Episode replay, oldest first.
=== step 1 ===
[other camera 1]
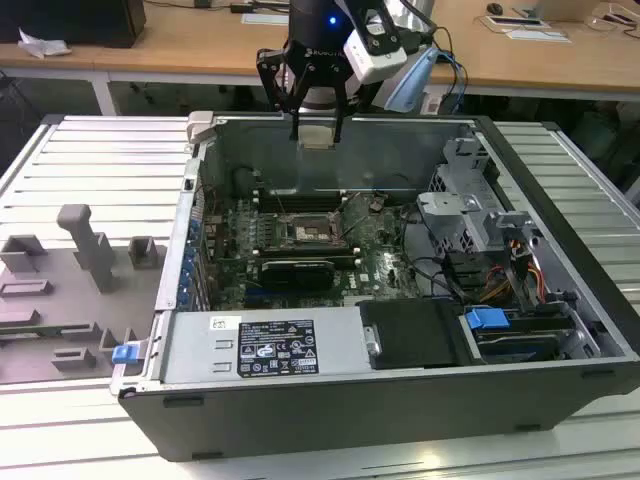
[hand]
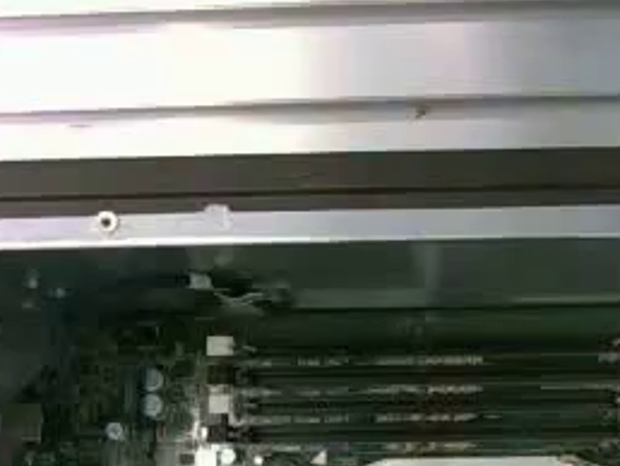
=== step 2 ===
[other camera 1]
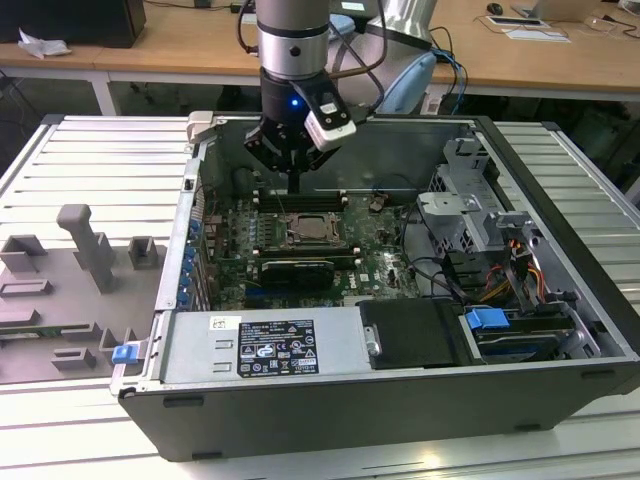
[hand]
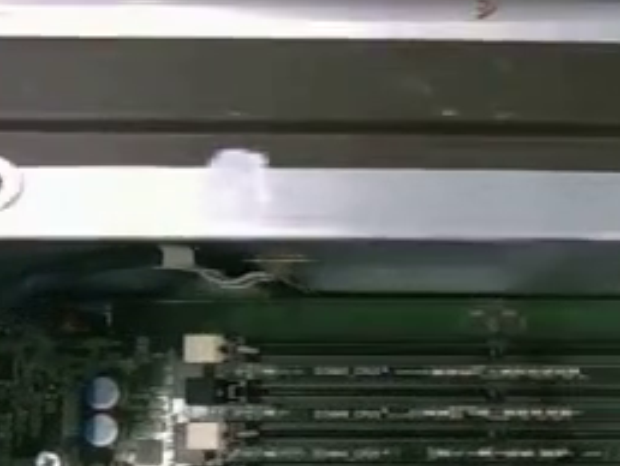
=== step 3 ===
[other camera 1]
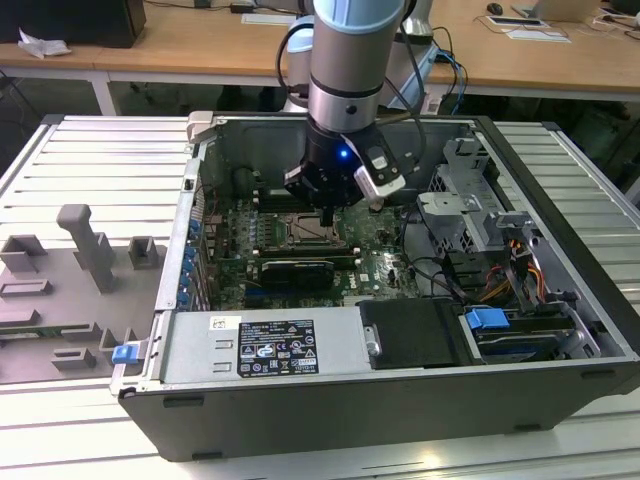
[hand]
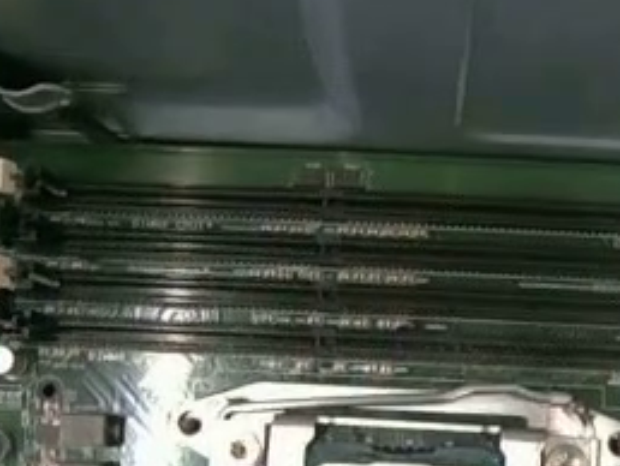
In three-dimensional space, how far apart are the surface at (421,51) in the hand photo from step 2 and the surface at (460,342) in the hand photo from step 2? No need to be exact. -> 0.15 metres
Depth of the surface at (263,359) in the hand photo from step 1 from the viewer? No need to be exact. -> 0.34 metres
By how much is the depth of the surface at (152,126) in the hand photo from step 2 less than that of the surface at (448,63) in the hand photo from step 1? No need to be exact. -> 0.29 metres
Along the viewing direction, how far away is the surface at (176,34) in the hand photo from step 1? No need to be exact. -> 0.40 metres
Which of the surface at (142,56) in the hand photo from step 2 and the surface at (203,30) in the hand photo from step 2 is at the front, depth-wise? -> The surface at (142,56) in the hand photo from step 2
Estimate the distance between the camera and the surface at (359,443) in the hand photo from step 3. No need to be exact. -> 0.20 metres
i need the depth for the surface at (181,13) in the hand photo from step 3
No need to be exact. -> 0.17 metres
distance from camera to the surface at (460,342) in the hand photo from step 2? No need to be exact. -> 0.23 metres
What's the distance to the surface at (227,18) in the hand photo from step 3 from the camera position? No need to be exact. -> 0.17 metres
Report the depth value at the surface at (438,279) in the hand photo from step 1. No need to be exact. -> 0.30 metres
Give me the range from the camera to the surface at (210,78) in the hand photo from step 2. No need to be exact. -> 0.09 metres
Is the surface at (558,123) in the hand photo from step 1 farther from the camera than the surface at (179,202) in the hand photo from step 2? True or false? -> True
